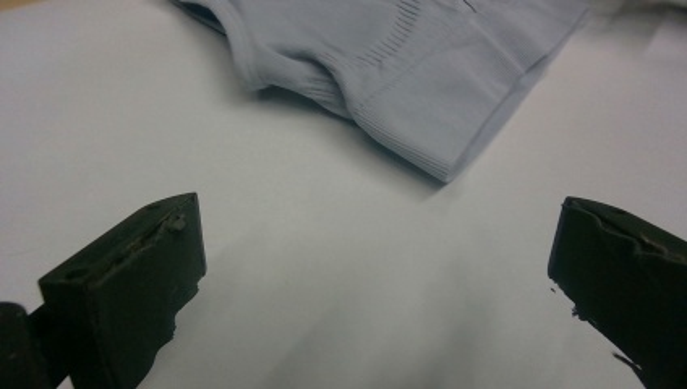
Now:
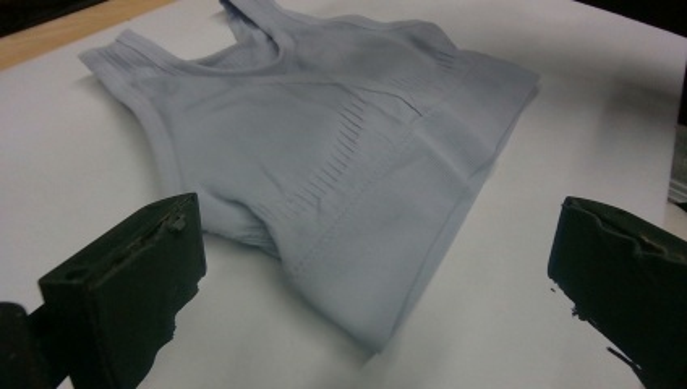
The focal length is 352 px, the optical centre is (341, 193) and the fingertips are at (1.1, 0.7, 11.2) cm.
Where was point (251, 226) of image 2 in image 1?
[317, 78]
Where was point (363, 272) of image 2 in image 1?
[425, 118]
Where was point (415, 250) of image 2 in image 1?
[473, 117]
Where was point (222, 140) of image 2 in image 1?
[288, 17]
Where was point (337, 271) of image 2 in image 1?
[401, 112]
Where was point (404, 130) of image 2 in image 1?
[460, 17]
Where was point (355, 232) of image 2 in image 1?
[416, 88]
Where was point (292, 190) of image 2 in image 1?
[354, 53]
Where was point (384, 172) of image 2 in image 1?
[442, 48]
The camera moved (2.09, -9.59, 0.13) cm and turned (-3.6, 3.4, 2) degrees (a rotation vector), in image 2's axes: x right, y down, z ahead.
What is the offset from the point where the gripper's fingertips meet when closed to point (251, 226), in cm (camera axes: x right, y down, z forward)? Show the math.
Same point in image 1: (317, 78)
Lens distortion: small
Corrected for the turn = (317, 78) rotated by (3.6, -3.4, -2) degrees = (291, 53)
Disparity in y = 53 − 226 = -173 px
Pixels from centre = 53 − 193 = -140 px
Depth = (focal length × move down − pixels from centre × move ahead) ÷ disparity = (352 × (-9.59) − (-140) × 0.13) ÷ (-173) = (-3375.68 − (-18.2)) ÷ (-173) = -3357.48 ÷ (-173) = 19.4 cm
Right of the camera = (x − centre x) × depth ÷ focal length = (251 − 341) × 19.4 ÷ 352 = -5.0 cm
Down from the camera = (y − centre y) × depth ÷ focal length = (226 − 193) × 19.4 ÷ 352 = 1.8 cm
Offset = (right, down, depth) − fingertips = (-5.0, 1.8, 19.4) − (1.1, 0.7, 11.2) = (-6.1, 1.1, 8.2) cm
Is that point where the fingertips would close? no
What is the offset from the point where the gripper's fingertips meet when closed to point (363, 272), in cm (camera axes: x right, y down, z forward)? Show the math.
Same point in image 1: (425, 118)
Lens distortion: small
Corrected for the turn = (425, 118) rotated by (3.6, -3.4, -2) degrees = (401, 93)
Disparity in y = 93 − 272 = -179 px
Pixels from centre = 93 − 193 = -100 px
Depth = (focal length × move down − pixels from centre × move ahead) ÷ disparity = (352 × (-9.59) − (-100) × 0.13) ÷ (-179) = (-3375.68 − (-13)) ÷ (-179) = -3362.68 ÷ (-179) = 18.8 cm
Right of the camera = (x − centre x) × depth ÷ focal length = (363 − 341) × 18.8 ÷ 352 = 1.2 cm
Down from the camera = (y − centre y) × depth ÷ focal length = (272 − 193) × 18.8 ÷ 352 = 4.2 cm
Offset = (right, down, depth) − fingertips = (1.2, 4.2, 18.8) − (1.1, 0.7, 11.2) = (0.1, 3.5, 7.6) cm
Is that point where the fingertips would close? no
